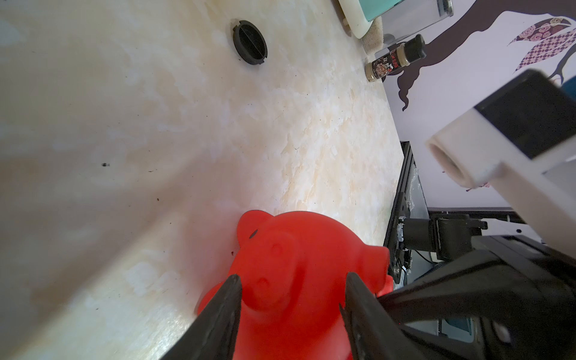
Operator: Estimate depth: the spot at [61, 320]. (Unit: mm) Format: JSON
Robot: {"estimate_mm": 95}
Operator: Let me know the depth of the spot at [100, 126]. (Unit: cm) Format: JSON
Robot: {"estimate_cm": 11.2}
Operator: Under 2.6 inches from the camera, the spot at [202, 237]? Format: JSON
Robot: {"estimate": false}
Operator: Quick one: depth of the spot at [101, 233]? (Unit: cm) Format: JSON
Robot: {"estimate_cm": 10.8}
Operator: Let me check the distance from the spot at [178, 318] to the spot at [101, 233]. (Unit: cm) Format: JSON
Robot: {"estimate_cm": 6.8}
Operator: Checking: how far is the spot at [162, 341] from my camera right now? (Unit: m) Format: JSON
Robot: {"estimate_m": 0.122}
